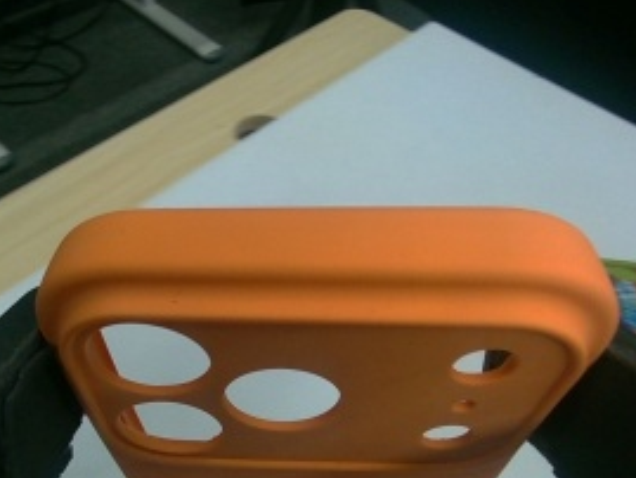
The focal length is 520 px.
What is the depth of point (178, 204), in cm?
39.3
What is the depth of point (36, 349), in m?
0.073
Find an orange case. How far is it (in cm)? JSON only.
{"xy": [353, 294], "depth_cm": 5.7}
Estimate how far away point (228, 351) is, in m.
0.064
